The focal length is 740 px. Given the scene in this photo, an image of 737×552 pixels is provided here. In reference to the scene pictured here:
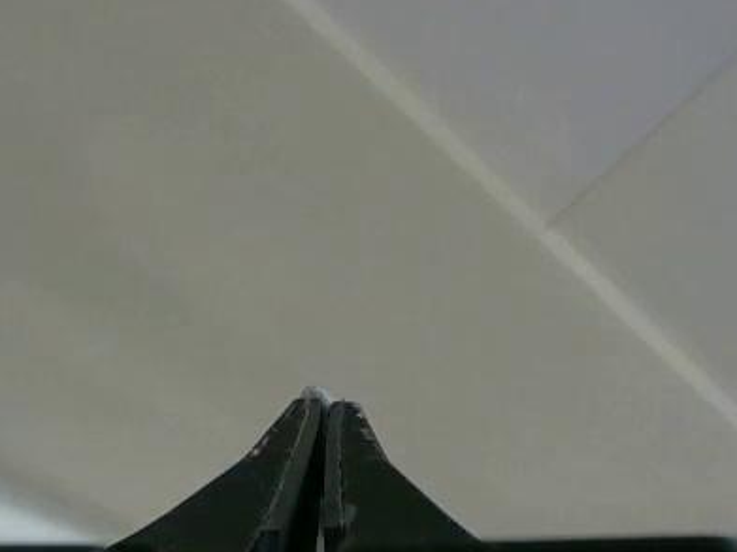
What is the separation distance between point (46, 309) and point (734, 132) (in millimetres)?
609

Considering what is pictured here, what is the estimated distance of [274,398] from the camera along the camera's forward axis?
69.6cm

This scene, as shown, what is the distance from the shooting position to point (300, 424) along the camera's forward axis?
125 millimetres

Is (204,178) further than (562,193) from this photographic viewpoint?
No

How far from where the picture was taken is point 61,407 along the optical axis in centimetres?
66.5

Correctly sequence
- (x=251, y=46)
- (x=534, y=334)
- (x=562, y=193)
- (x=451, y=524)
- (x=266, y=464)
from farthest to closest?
(x=534, y=334) → (x=562, y=193) → (x=251, y=46) → (x=266, y=464) → (x=451, y=524)

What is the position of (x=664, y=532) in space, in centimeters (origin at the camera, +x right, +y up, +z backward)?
(36.4, -31.5, -88.7)

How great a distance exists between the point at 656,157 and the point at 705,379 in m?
0.269

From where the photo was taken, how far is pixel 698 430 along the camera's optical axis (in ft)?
2.658

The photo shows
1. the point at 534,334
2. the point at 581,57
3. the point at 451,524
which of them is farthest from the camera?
the point at 534,334

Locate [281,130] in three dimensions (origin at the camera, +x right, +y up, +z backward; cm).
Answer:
(-6.7, 11.1, -57.5)

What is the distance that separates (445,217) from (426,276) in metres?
0.056

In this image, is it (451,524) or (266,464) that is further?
(266,464)

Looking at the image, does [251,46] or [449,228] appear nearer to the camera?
[251,46]

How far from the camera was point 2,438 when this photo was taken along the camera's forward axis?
0.671 meters

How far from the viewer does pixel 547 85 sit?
60.6 centimetres

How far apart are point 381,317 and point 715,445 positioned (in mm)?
440

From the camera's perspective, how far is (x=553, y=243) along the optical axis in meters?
0.666

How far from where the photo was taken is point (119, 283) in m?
0.614

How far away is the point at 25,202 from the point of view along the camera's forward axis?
0.568 meters

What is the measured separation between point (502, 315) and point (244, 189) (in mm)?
268

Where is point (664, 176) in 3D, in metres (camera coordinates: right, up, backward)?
(0.260, 0.087, -0.661)

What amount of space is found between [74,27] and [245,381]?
1.084 feet
